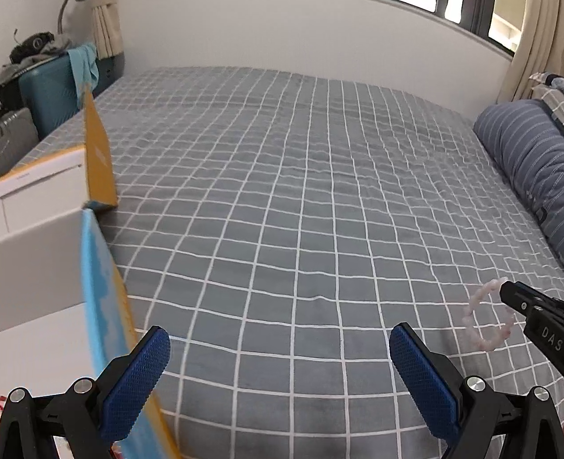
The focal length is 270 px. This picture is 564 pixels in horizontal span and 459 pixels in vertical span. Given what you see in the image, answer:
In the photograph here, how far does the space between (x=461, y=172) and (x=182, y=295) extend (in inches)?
29.29

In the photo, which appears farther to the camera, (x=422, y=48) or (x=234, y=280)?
(x=422, y=48)

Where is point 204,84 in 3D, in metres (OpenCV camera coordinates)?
(-0.263, -0.507, 0.823)

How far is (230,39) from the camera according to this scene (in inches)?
34.30

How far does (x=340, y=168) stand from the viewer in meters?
0.534

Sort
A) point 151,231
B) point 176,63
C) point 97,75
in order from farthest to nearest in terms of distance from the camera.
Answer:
point 176,63 > point 97,75 > point 151,231

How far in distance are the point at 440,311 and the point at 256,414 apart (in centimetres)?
24.8

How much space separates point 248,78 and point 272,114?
284mm

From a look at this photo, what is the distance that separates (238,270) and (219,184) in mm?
189

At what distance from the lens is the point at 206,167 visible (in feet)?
1.601

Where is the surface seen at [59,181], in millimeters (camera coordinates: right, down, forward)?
(-366, -90, 336)

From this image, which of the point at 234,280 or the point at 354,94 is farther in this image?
the point at 354,94

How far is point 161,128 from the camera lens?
62.3 cm

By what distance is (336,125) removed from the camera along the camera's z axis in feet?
2.321

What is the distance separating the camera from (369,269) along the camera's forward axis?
335 mm

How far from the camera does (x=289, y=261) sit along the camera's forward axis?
1.086 ft

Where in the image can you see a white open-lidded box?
[14,340]

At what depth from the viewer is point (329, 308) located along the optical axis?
282 mm
